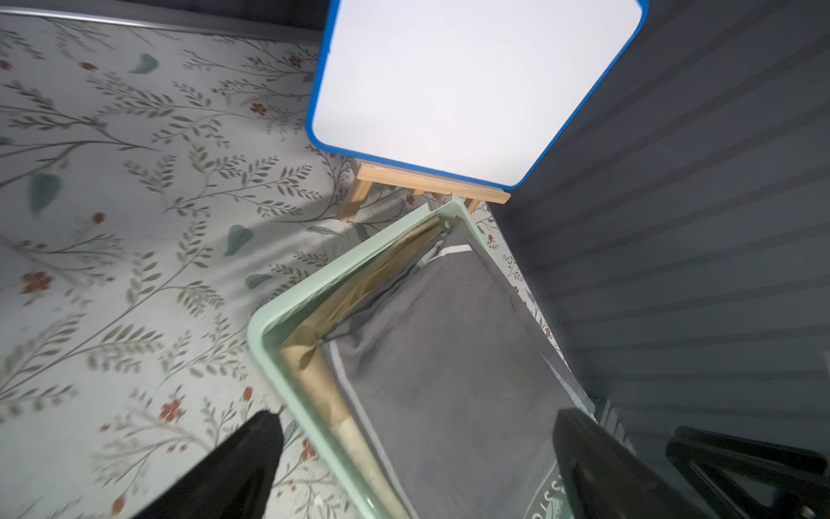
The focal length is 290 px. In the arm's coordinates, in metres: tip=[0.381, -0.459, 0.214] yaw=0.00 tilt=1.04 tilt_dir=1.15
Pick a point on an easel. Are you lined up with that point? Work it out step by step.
Easel: at (422, 182)
Spot straight below the gripper: (308, 414)
Offset right in the image ~ 0.084 m
Offset up in the image ~ 0.199 m
Image right, in the arm's axes = (cos(yaw), sin(yaw)) = (cos(0.00), sin(0.00)) = (1.000, 0.000)
Image up, in the arm's axes = (-sin(yaw), cos(yaw)) = (0.000, 1.000)
Move = offset right * image right + offset up * image up = 0.084 * (1.000, 0.000) + 0.199 * (0.000, 1.000) = (0.084, 0.199) m
Target = tip + move = (0.381, -0.459) + (0.084, 0.199) = (0.465, -0.260) m
Distance to move = sqrt(0.084**2 + 0.199**2) = 0.216 m
Lined up (within 0.02 m)? 0.216 >= 0.02, so no
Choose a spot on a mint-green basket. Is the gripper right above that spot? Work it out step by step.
Mint-green basket: at (281, 316)
Spot straight below the gripper: (308, 414)
Offset right in the image ~ -0.025 m
Offset up in the image ~ 0.055 m
Image right, in the arm's axes = (cos(yaw), sin(yaw)) = (cos(0.00), sin(0.00)) = (1.000, 0.000)
Image up, in the arm's axes = (-sin(yaw), cos(yaw)) = (0.000, 1.000)
Move = offset right * image right + offset up * image up = -0.025 * (1.000, 0.000) + 0.055 * (0.000, 1.000) = (-0.025, 0.055) m
Target = tip + move = (0.381, -0.459) + (-0.025, 0.055) = (0.356, -0.404) m
Distance to move = sqrt((-0.025)**2 + 0.055**2) = 0.060 m
Lined up (within 0.02 m)? 0.060 >= 0.02, so no
